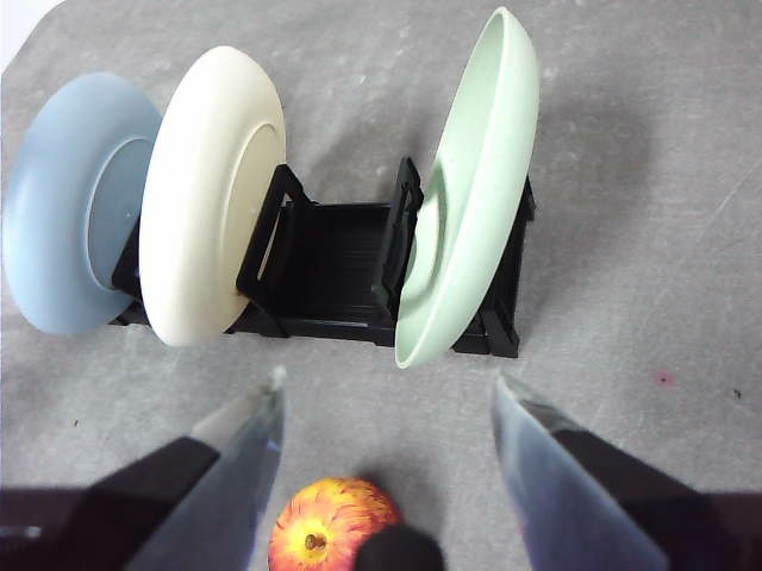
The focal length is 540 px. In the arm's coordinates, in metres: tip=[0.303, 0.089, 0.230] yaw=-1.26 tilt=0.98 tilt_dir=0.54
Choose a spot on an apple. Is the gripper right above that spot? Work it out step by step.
Apple: at (322, 529)
Where the gripper would land: (507, 525)
Error right in the picture ≈ -0.088 m
Error up in the picture ≈ -0.006 m
Picture right, in the arm's axes = (cos(yaw), sin(yaw)) = (cos(-1.26), sin(-1.26)) = (0.306, -0.952)
Picture up, in the arm's axes = (-sin(yaw), cos(yaw)) = (0.952, 0.306)
Move = error right · picture right + error up · picture up = -0.088 · (0.306, -0.952) + (-0.006) · (0.952, 0.306) = (-0.033, 0.082) m
Target = tip + move = (0.303, 0.089) + (-0.033, 0.082) = (0.270, 0.171) m
Distance to move = √((-0.033)² + 0.082²) = 0.088 m
Lined up (within 0.02 m)? 0.088 ≥ 0.02, so no
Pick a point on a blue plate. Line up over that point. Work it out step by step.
Blue plate: at (75, 193)
Where the gripper would land: (507, 525)
Error right in the picture ≈ -0.233 m
Error up in the picture ≈ 0.184 m
Picture right, in the arm's axes = (cos(yaw), sin(yaw)) = (cos(-1.26), sin(-1.26)) = (0.306, -0.952)
Picture up, in the arm's axes = (-sin(yaw), cos(yaw)) = (0.952, 0.306)
Move = error right · picture right + error up · picture up = -0.233 · (0.306, -0.952) + 0.184 · (0.952, 0.306) = (0.104, 0.278) m
Target = tip + move = (0.303, 0.089) + (0.104, 0.278) = (0.407, 0.367) m
Distance to move = √(0.104² + 0.278²) = 0.297 m
Already lined up (within 0.02 m)? 0.297 ≥ 0.02, so no
